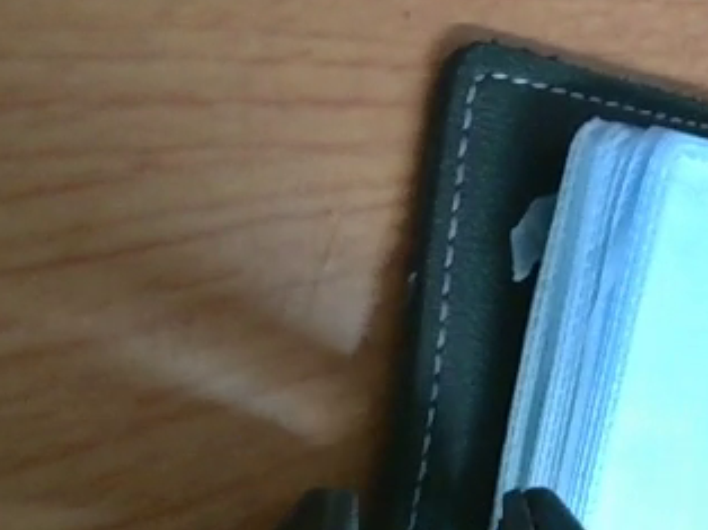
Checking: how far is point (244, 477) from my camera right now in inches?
3.7 inches
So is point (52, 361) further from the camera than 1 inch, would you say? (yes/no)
yes
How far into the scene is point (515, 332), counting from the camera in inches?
4.1 inches
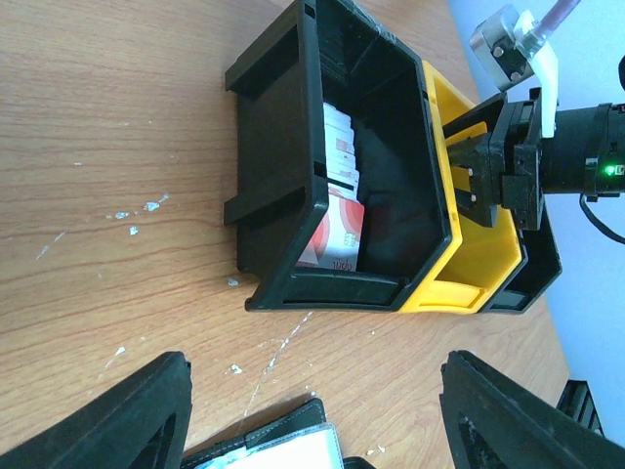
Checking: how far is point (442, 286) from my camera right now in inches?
11.1 inches
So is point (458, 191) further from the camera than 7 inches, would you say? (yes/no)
yes
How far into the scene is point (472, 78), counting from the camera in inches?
23.8 inches
